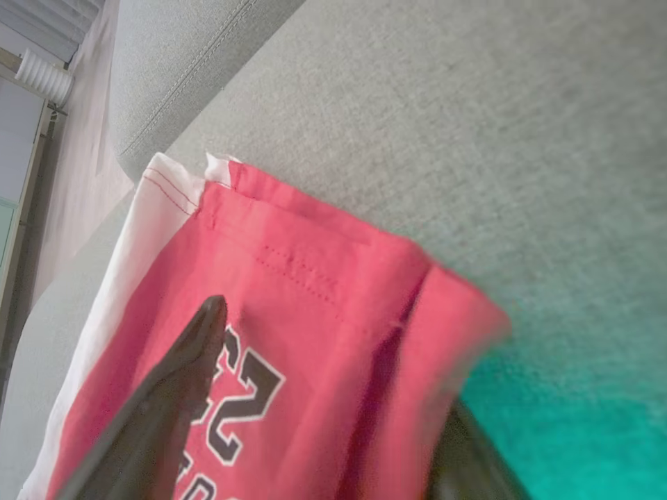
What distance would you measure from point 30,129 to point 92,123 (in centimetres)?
74.8

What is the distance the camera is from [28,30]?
9.151ft

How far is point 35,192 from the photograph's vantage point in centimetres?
234.7

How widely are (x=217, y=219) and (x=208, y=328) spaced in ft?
0.197

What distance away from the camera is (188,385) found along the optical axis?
0.236 feet

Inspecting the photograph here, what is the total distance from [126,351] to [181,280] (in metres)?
0.034

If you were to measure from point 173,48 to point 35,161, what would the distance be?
257.9 cm

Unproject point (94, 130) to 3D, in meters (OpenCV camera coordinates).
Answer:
(-1.336, -0.677, 1.803)

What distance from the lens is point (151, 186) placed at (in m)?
0.133

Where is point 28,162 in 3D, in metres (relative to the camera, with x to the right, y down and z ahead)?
(-1.990, -0.588, 2.012)

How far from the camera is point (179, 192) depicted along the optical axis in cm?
13.8

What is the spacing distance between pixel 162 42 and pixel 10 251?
213.4cm

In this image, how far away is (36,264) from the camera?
1.852 meters

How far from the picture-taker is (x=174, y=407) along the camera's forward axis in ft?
0.215

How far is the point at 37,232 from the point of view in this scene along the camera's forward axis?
204.8 cm

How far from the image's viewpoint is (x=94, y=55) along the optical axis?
241.5cm

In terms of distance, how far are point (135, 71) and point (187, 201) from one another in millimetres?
351

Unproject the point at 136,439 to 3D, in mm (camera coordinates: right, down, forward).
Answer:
(-36, 35, 56)
